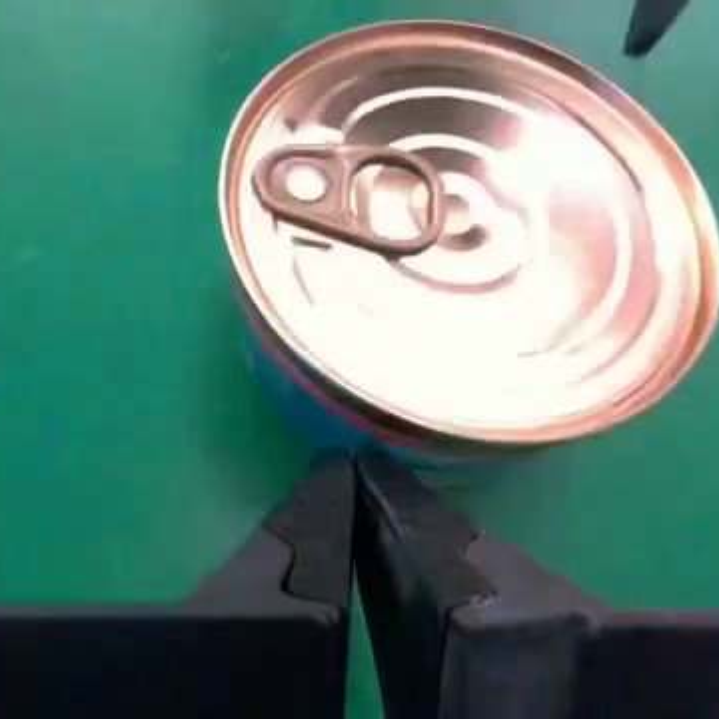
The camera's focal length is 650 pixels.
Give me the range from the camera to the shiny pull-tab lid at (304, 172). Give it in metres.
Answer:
Around 0.111 metres.
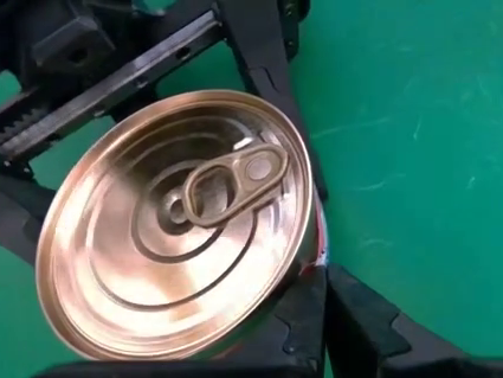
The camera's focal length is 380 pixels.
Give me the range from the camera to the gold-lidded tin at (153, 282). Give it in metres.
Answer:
Around 0.110 metres.
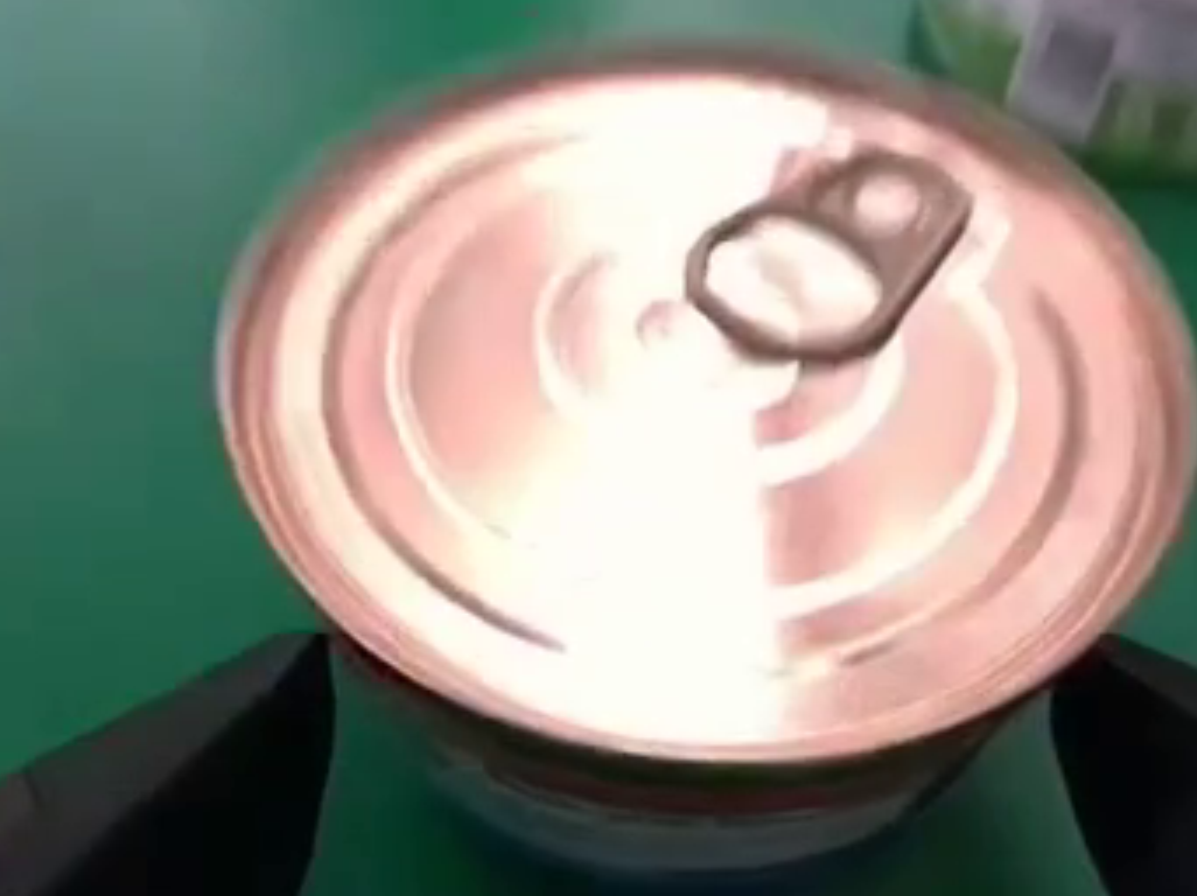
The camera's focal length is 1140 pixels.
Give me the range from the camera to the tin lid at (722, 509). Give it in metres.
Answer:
Around 0.085 metres.
